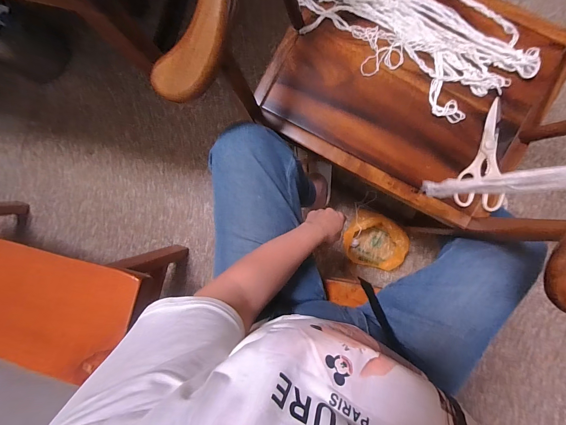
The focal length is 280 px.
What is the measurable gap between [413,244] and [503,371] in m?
0.506

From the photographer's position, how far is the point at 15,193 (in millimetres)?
1296

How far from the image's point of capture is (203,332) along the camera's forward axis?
0.840ft

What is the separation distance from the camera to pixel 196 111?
3.526 ft

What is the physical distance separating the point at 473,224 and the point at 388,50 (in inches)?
14.82

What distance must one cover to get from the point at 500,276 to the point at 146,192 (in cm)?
114.7

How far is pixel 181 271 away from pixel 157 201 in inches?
11.77

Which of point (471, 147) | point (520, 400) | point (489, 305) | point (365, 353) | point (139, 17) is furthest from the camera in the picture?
point (139, 17)

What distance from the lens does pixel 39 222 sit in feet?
4.150

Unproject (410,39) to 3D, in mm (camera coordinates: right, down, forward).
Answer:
(248, -337, 544)

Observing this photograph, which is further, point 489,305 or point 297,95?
point 297,95

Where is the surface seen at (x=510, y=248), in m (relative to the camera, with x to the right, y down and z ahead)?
(0.392, 0.062, 0.481)

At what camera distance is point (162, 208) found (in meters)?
1.112

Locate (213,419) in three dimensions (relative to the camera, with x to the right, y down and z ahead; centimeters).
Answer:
(-4.4, 13.1, 17.6)

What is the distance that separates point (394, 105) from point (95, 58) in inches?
46.52

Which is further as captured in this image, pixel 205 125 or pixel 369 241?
pixel 205 125

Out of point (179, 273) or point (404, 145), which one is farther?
point (179, 273)

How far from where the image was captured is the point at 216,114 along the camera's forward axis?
1091 millimetres

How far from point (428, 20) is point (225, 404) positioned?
690 millimetres

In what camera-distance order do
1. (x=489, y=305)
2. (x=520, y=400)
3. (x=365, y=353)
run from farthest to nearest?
1. (x=520, y=400)
2. (x=489, y=305)
3. (x=365, y=353)

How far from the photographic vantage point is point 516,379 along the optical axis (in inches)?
36.37

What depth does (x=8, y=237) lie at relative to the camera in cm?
128.5

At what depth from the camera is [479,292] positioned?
18.47 inches
